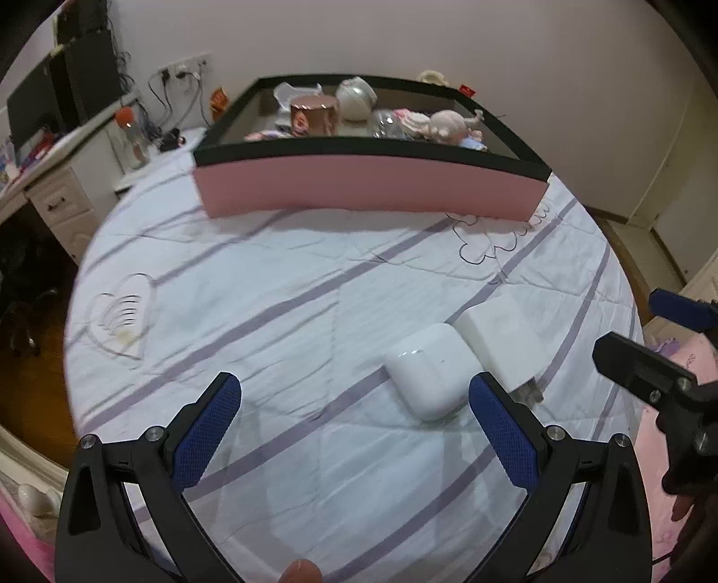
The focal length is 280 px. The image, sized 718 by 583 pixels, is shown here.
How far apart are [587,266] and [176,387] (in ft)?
1.076

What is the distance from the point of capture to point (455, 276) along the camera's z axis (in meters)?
0.171

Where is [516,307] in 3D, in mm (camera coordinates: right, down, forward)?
(94, 7, 138)

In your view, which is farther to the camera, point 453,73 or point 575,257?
point 453,73

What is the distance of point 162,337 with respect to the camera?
13.1cm

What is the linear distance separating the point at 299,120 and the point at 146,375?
0.233m

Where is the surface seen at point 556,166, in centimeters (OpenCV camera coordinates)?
(130.9, -82.3, 127.5)

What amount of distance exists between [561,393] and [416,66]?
1243mm

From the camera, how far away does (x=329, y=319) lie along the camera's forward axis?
14.7cm

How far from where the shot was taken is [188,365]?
0.124 meters

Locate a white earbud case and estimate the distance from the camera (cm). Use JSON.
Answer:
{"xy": [429, 370], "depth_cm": 11.9}

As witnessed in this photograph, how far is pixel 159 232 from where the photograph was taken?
0.577ft

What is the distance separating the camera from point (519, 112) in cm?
99.5

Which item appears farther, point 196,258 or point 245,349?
point 196,258

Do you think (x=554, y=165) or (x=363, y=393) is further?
(x=554, y=165)

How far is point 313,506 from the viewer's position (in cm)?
9.3

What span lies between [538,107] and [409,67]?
0.749 meters

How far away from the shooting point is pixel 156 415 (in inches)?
4.19

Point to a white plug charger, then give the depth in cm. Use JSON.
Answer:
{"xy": [505, 341], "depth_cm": 12.7}
